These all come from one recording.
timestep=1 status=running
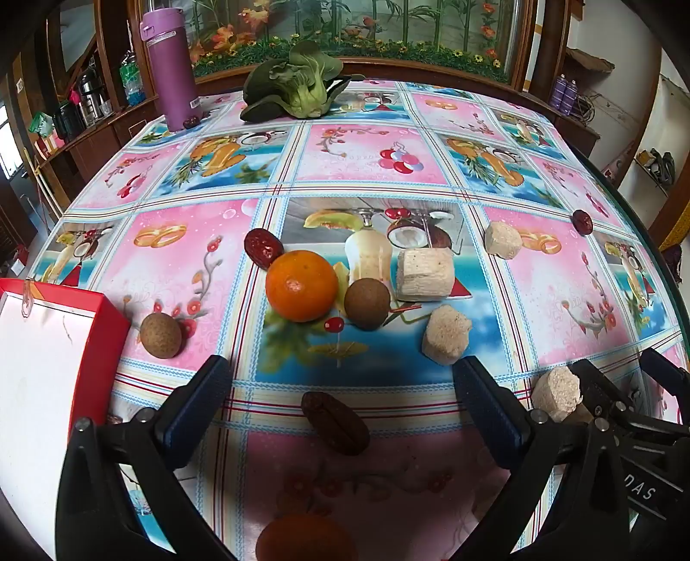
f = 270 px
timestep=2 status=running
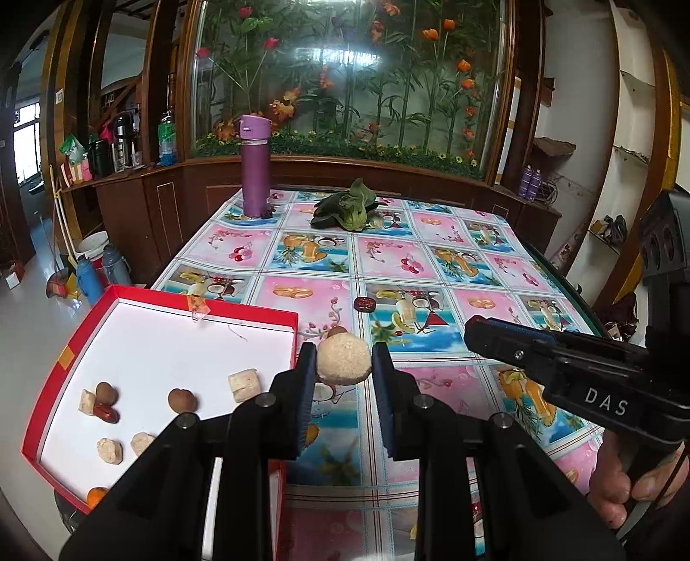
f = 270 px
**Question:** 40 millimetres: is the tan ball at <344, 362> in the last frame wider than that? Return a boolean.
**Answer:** false

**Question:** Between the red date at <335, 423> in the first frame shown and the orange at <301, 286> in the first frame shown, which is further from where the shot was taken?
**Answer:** Of the orange at <301, 286> in the first frame shown and the red date at <335, 423> in the first frame shown, the one sitting further away is the orange.

